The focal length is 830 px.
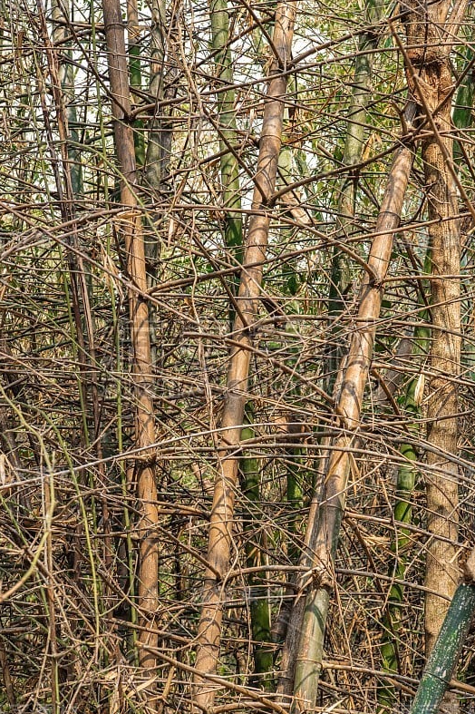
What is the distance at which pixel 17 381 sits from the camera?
2843 millimetres

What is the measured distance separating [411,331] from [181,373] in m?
1.65

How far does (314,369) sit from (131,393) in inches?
45.2

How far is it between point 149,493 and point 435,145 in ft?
5.50

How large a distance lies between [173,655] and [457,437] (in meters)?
1.53

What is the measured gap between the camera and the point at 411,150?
2.94 metres

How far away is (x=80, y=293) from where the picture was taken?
3391 millimetres

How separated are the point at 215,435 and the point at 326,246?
813mm

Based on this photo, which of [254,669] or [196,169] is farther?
[254,669]

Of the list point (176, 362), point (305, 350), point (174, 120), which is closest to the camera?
point (305, 350)

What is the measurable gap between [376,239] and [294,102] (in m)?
0.95

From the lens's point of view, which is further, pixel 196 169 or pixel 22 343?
pixel 22 343

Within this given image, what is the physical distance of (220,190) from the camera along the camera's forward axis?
9.61 ft

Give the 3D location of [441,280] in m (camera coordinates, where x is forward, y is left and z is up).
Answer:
(3.07, -0.76, 0.28)

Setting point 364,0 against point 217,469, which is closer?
point 217,469

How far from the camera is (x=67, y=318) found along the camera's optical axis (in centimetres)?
352

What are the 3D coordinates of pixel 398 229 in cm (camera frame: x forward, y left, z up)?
(271, -53, 42)

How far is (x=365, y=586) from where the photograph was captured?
13.4 feet

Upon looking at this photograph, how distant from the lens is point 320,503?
276 cm

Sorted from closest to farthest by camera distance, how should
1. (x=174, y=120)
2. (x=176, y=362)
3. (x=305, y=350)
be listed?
1. (x=305, y=350)
2. (x=174, y=120)
3. (x=176, y=362)

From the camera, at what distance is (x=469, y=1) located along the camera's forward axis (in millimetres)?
3206

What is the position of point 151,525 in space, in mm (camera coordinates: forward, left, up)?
(3038, 315, -620)

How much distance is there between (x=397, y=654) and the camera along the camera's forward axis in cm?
343
